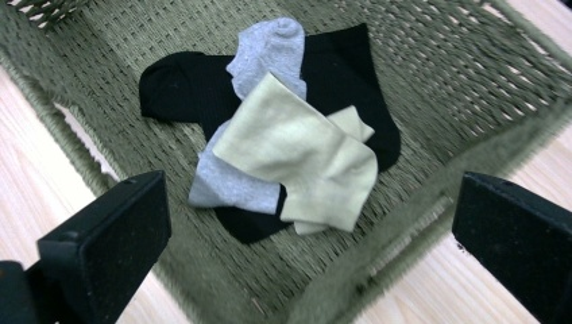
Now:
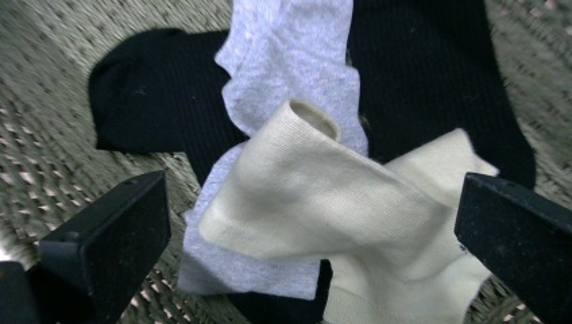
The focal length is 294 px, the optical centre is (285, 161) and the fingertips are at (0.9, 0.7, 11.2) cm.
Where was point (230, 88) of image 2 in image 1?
[235, 79]
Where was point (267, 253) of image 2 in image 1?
[250, 165]
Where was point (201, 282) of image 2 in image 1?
[204, 196]
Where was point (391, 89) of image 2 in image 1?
[323, 93]
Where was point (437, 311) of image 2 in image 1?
[344, 205]
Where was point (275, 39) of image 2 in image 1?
[261, 60]
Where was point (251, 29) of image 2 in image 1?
[248, 54]
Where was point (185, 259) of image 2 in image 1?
[196, 180]
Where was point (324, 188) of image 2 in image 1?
[283, 119]
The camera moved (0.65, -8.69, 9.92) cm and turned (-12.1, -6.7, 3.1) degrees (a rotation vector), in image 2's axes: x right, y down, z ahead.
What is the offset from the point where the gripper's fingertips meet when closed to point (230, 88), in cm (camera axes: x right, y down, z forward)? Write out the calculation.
Match in image 1: (235, 79)
Lens distortion: small
Corrected for the turn = (235, 79) rotated by (12.1, 6.7, -3.1) degrees = (261, 11)
Shift in y = 11 - 88 = -77 px
Pixels from centre = 11 - 161 = -150 px
Depth = (focal length × move down - pixels from centre × move ahead) / shift = (294 × (-8.69) - (-150) × 9.92) / (-77) = (-2554.86 - (-1488)) / (-77) = -1066.86 / (-77) = 13.9 cm
Right of the camera = (x - centre x) × depth / focal length = (230 - 285) × 13.9 / 294 = -2.6 cm
Down from the camera = (y - centre y) × depth / focal length = (88 - 161) × 13.9 / 294 = -3.5 cm
From the fingertips = (right, down, depth) - fingertips = (-2.6, -3.5, 13.9) - (0.9, 0.7, 11.2) = (-3.5, -4.2, 2.7) cm
Would closing now pinch that exact spot? no
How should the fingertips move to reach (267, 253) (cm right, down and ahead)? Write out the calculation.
Match in image 1: (250, 165)
Lens distortion: small
Corrected for the turn = (250, 165) rotated by (12.1, 6.7, -3.1) degrees = (283, 103)
Shift in y = 103 - 253 = -150 px
Pixels from centre = 103 - 161 = -58 px
Depth = (focal length × move down - pixels from centre × move ahead) / shift = (294 × (-8.69) - (-58) × 9.92) / (-150) = (-2554.86 - (-575.36)) / (-150) = -1979.5 / (-150) = 13.2 cm
Right of the camera = (x - centre x) × depth / focal length = (267 - 285) × 13.2 / 294 = -0.8 cm
Down from the camera = (y - centre y) × depth / focal length = (253 - 161) × 13.2 / 294 = 4.1 cm
From the fingertips = (right, down, depth) - fingertips = (-0.8, 4.1, 13.2) - (0.9, 0.7, 11.2) = (-1.7, 3.4, 2.0) cm
Would closing now pinch that exact spot? no
